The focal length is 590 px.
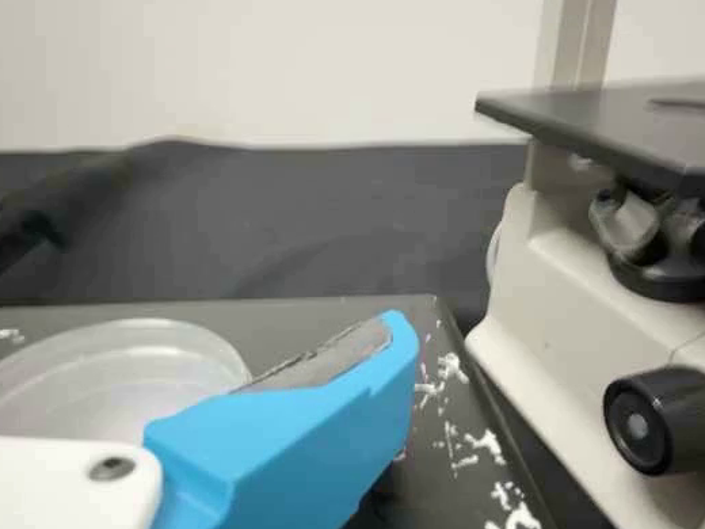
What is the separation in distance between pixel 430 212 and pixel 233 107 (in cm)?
41.1

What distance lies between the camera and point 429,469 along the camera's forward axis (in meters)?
0.153

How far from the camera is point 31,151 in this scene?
0.901m

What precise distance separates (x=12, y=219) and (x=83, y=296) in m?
0.160

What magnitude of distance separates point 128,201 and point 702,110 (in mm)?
614

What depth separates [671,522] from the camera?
0.265 metres

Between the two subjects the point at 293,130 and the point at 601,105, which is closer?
the point at 601,105

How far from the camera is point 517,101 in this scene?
1.041 feet

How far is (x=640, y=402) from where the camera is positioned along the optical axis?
0.246m

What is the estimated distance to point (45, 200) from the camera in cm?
64.3

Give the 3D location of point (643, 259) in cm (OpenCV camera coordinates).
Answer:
(13.5, -0.2, 28.5)

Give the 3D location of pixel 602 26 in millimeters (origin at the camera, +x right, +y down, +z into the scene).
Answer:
(152, -146, 371)

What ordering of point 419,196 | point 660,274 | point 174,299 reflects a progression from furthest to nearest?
point 419,196 > point 174,299 > point 660,274

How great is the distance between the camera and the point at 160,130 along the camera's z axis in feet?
2.990

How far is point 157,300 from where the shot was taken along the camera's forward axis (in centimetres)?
50.9

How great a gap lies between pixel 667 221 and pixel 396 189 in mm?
438

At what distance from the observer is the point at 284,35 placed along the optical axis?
848 mm

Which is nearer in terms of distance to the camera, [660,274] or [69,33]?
[660,274]

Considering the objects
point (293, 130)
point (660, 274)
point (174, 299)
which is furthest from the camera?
point (293, 130)

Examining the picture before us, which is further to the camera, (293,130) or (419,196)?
(293,130)

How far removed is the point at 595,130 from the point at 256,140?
0.725 m

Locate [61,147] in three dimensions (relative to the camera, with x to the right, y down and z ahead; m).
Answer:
(-0.462, -0.187, 0.919)

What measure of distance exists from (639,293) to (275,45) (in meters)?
0.701
